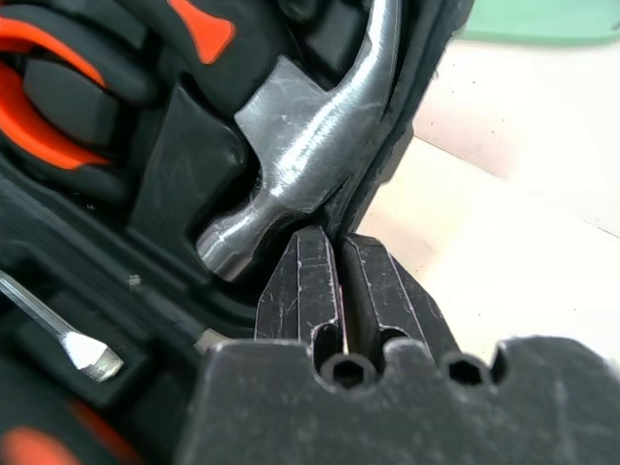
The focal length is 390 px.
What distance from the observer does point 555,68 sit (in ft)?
0.78

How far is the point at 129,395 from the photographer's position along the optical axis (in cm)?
12.6

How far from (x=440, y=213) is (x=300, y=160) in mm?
104

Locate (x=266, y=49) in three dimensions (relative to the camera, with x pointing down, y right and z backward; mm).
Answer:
(-45, -11, -94)

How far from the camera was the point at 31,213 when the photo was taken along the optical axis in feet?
0.46

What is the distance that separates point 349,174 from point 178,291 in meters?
0.07

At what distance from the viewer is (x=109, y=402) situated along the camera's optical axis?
4.86 inches

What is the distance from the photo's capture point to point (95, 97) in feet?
0.40

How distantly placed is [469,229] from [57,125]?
17.0cm

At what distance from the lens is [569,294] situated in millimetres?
162

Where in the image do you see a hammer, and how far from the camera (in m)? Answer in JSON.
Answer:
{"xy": [300, 155], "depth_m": 0.098}

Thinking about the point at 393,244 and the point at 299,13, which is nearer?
the point at 299,13

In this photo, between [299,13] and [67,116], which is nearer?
[299,13]

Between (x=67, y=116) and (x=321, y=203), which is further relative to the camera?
(x=67, y=116)

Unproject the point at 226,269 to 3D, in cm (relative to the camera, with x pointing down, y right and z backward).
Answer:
(1.1, -2.4, -11.4)

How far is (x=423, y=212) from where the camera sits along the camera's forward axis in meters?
0.18

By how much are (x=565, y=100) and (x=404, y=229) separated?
5.45 inches

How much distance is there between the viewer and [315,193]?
0.10 m
